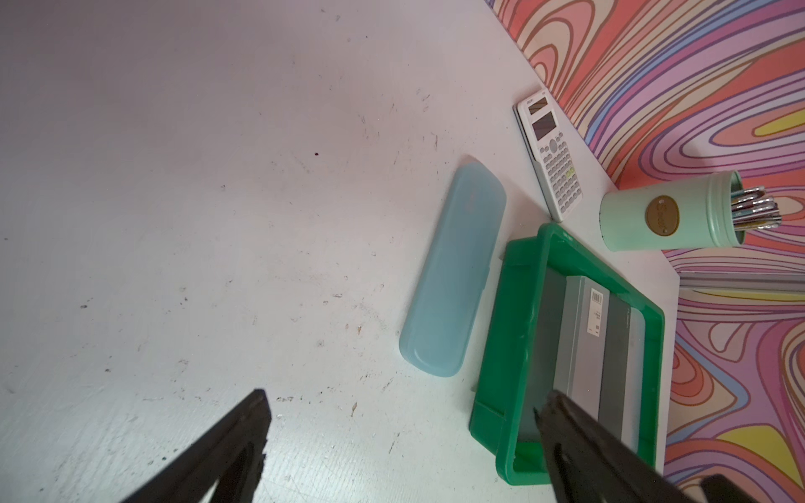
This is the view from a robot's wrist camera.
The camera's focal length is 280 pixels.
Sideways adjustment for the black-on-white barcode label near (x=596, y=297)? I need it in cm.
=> 27.2 cm to the right.
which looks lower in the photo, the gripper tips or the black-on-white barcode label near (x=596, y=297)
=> The gripper tips.
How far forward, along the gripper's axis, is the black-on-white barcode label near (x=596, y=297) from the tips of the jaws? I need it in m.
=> 0.260 m.
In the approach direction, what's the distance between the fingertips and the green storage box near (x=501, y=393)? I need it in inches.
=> 5.2 in.
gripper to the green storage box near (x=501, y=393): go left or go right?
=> Right.
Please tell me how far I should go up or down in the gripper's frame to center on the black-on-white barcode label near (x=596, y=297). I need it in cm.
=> 15.0 cm down.
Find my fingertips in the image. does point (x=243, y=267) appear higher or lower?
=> Higher.
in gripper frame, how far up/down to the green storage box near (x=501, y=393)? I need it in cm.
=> 16.9 cm down.
